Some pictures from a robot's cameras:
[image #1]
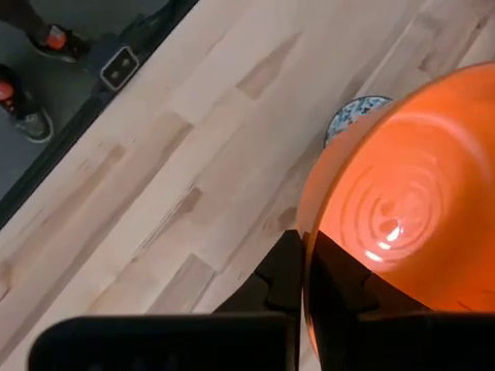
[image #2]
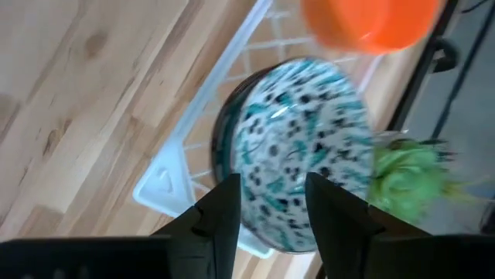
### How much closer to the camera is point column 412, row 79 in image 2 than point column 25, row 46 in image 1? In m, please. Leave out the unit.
0.744

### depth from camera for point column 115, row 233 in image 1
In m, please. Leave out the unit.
0.396

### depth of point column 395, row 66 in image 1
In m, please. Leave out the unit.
0.429

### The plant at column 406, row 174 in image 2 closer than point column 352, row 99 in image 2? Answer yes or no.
no

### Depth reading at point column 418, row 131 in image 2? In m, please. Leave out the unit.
0.504

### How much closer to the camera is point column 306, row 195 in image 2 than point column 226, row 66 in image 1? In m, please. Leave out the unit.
0.319

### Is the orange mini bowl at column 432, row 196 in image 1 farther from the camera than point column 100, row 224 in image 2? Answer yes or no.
no

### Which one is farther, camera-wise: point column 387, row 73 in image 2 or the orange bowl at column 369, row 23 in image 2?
point column 387, row 73 in image 2

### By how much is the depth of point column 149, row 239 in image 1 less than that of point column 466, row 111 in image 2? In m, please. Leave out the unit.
1.516

